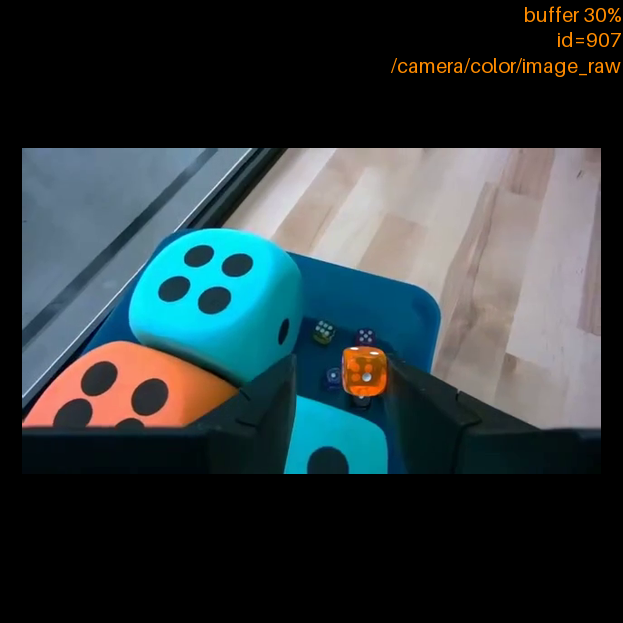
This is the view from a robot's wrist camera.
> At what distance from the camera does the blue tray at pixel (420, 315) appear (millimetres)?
178mm
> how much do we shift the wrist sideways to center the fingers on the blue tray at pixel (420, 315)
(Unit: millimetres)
right: 54mm
